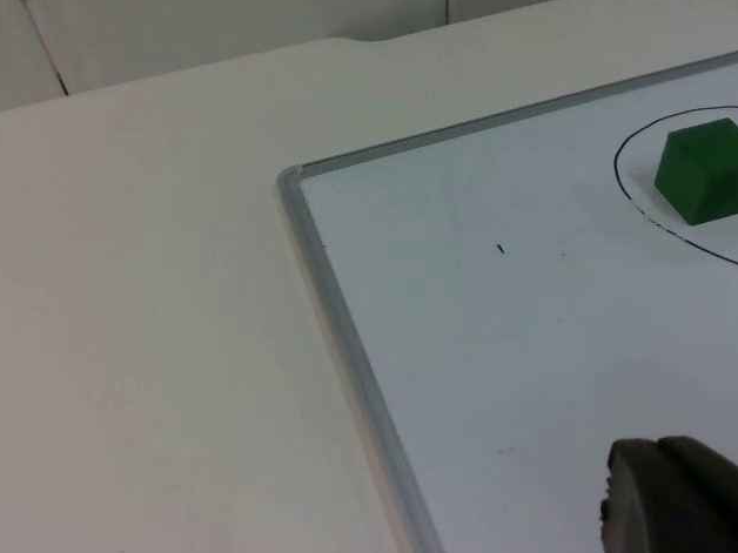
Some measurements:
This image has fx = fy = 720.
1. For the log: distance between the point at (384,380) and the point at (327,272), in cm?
Close to 10.5 cm.
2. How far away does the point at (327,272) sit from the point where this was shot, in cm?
52.1 cm.
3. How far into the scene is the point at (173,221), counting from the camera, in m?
Looks like 0.570 m.
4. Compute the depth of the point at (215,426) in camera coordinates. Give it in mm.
I'd estimate 440 mm.
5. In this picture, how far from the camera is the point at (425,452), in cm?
Roughly 41.6 cm from the viewpoint.
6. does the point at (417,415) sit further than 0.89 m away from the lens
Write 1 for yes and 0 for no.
0
